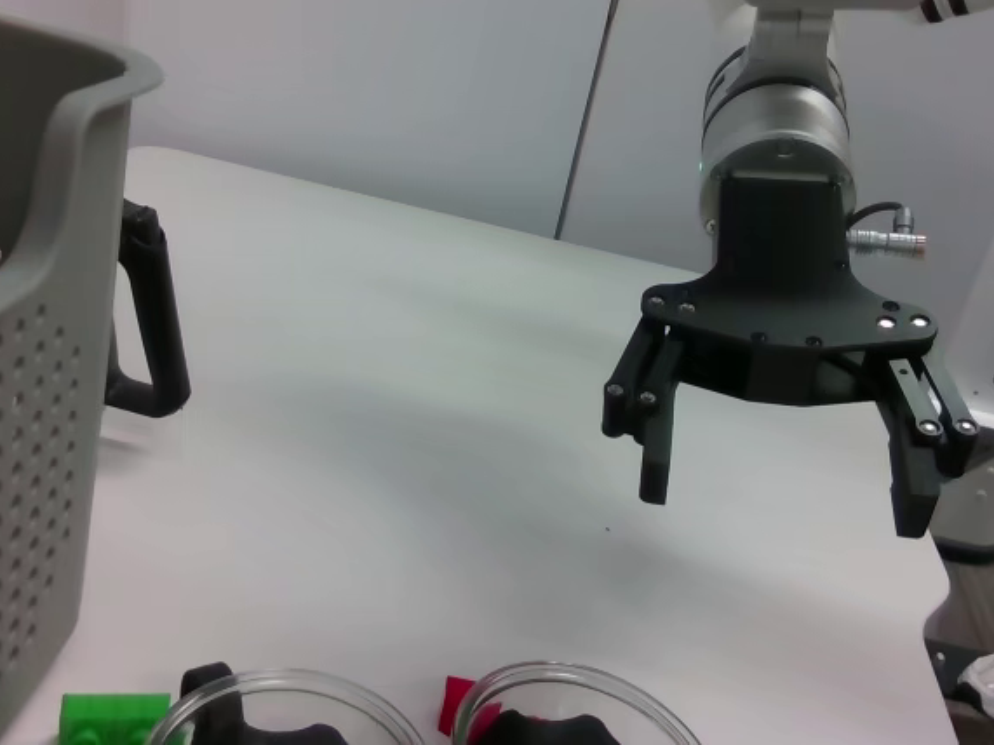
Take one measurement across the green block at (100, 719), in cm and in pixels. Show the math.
Physical size ~ 2.8 cm
Endpoints: (60, 719), (159, 719)
Size in the image = 159 - 60 = 99 px
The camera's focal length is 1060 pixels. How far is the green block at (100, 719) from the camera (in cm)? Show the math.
Depth = focal length * physical size / size in the image = 1060 * 2.8 / 99 = 30.0 cm
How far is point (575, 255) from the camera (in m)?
0.84
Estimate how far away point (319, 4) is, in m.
0.88
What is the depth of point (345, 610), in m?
0.40
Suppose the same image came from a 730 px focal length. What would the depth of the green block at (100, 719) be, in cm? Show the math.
Depth = focal length * physical size / size in the image = 730 * 2.8 / 99 = 20.6 cm
